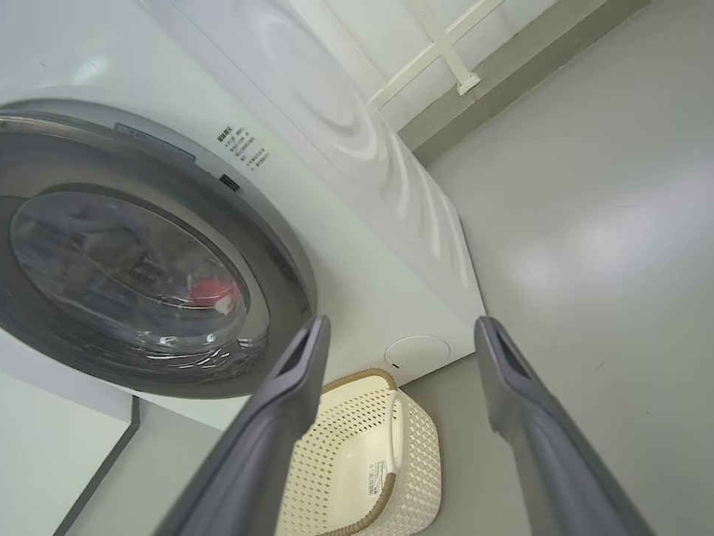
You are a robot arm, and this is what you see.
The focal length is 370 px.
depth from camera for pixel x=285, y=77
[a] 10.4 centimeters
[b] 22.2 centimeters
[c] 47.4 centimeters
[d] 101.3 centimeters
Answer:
c
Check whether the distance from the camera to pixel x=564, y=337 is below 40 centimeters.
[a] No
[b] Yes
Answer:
a
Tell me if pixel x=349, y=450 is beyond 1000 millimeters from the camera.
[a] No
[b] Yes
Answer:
a
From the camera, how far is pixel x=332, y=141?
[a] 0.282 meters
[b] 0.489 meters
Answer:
b
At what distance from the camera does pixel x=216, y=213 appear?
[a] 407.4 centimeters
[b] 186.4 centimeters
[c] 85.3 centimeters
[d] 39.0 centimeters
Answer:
d
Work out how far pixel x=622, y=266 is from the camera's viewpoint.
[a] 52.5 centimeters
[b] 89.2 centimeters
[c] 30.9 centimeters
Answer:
a
